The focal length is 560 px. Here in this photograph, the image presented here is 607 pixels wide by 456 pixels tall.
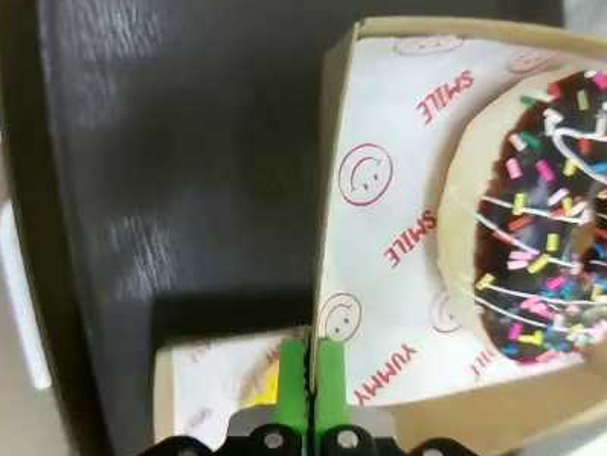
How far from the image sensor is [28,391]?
43.2 centimetres

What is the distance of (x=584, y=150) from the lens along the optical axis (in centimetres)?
13.0

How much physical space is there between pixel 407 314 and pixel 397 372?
0.023 m

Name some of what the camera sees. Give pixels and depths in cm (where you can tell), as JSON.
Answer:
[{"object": "brown tray", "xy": [173, 112]}, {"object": "chocolate sprinkled donut", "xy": [571, 220], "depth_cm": 13.0}]

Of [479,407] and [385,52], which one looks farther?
[479,407]

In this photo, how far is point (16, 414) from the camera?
433 mm

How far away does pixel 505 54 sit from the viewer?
0.148 m

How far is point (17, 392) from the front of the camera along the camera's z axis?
0.429 metres

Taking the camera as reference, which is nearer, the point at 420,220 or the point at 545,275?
the point at 545,275

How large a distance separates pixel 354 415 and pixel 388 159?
0.231ft

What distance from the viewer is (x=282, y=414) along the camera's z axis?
0.114 m

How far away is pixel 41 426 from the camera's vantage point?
0.444 meters

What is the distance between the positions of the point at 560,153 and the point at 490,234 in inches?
1.09

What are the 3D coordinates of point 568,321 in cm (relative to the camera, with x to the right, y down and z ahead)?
(7.2, 2.5, 13.8)

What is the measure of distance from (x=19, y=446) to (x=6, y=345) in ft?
0.353

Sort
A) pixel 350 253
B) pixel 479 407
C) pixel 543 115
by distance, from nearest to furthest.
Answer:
pixel 543 115 < pixel 350 253 < pixel 479 407

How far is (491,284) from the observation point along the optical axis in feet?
0.436

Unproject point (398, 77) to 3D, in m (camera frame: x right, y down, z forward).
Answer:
(0.026, -0.040, 0.145)
